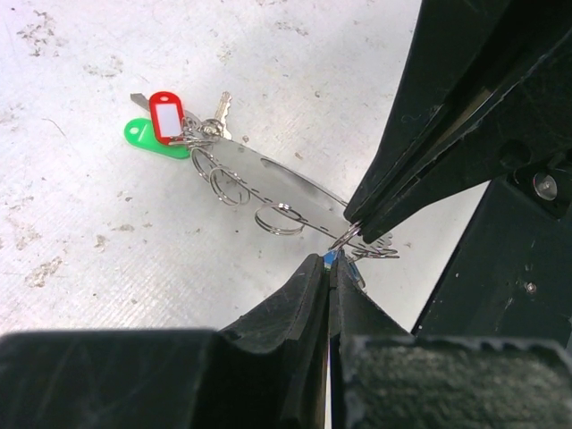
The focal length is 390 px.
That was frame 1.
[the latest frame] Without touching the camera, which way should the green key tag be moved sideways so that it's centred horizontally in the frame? Right.
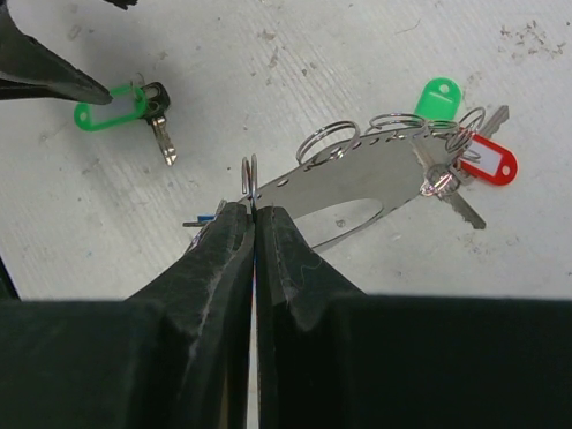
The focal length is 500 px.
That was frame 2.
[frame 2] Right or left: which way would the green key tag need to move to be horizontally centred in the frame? Left.
